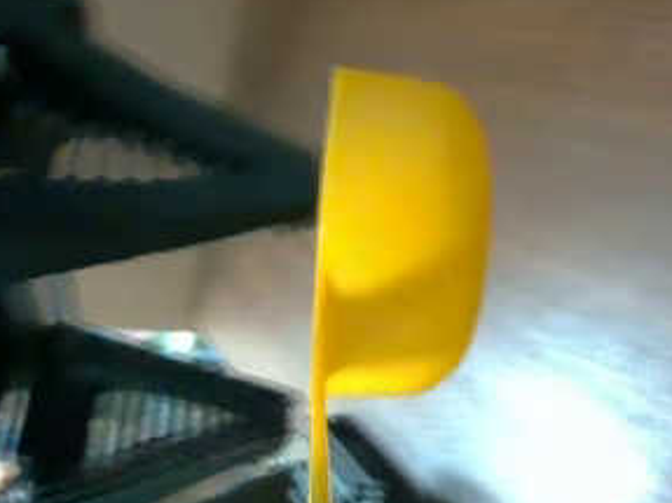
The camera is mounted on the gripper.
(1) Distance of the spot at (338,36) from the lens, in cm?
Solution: 56.2 centimeters.
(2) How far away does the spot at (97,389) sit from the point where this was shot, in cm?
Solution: 21.3 centimeters.
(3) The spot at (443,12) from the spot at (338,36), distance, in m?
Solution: 0.139 meters.
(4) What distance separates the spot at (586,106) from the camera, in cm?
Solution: 33.1 centimeters.
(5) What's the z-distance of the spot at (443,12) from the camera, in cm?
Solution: 43.8 centimeters.
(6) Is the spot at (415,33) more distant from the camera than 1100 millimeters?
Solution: No.
